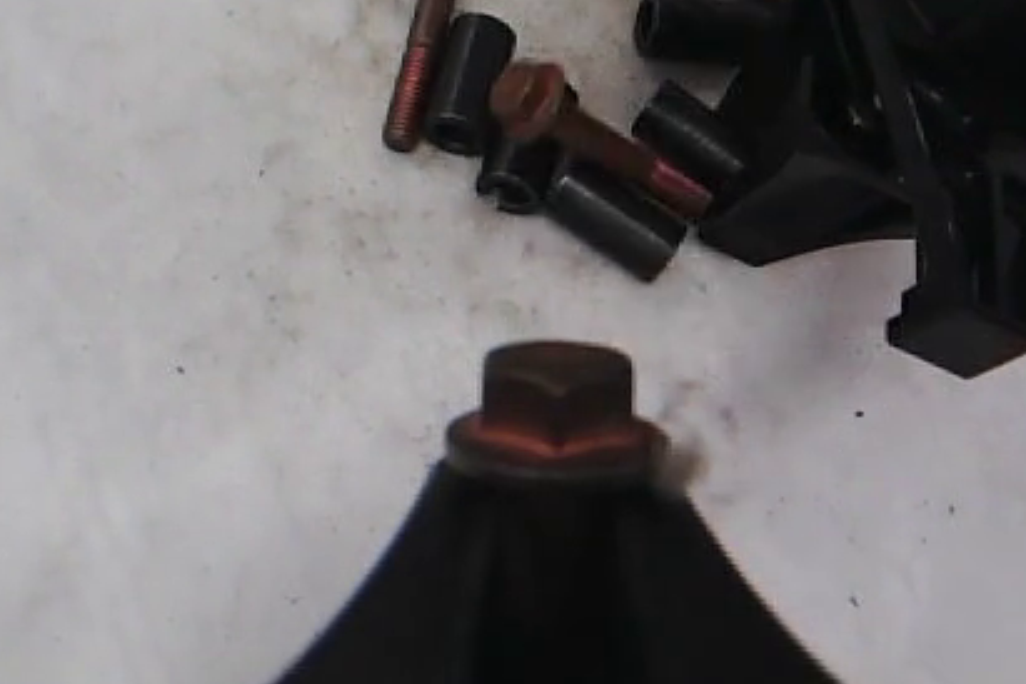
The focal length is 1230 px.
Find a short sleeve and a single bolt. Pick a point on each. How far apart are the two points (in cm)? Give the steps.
Short sleeve: at (468, 83), depth ~ 30.9 cm
Single bolt: at (438, 16), depth ~ 32.3 cm
Gap across the image ~ 2.1 cm
Depth gap = 32.3 - 30.9 = 1.4 cm
Straight-line distance = sqrt(gap across the image**2 + depth gap**2) = sqrt(2.1**2 + 1.4**2) = 2.5 cm
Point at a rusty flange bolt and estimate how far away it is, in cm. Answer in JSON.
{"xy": [572, 403], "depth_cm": 10.6}
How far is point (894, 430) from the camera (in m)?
0.315
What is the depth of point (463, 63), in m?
0.312
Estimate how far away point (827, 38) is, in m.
0.276
